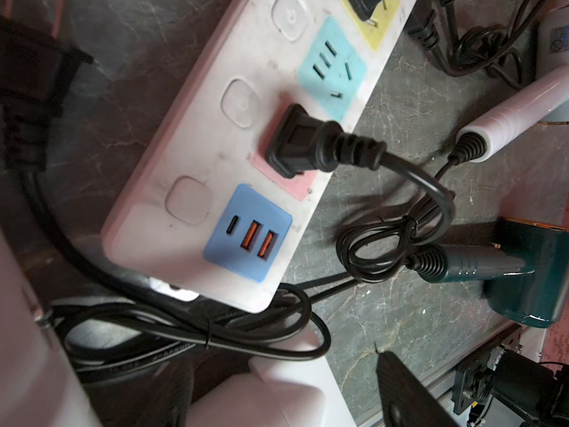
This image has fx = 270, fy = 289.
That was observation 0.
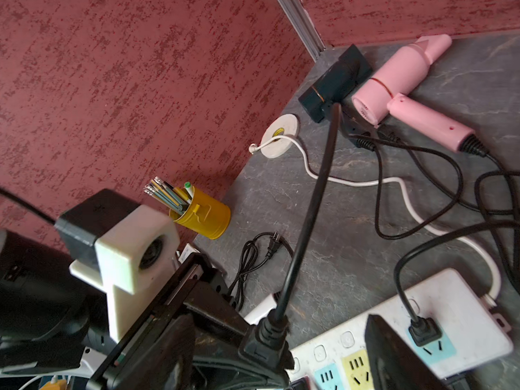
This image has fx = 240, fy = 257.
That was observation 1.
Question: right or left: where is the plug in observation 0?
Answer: Left.

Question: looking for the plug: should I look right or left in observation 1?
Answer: Right.

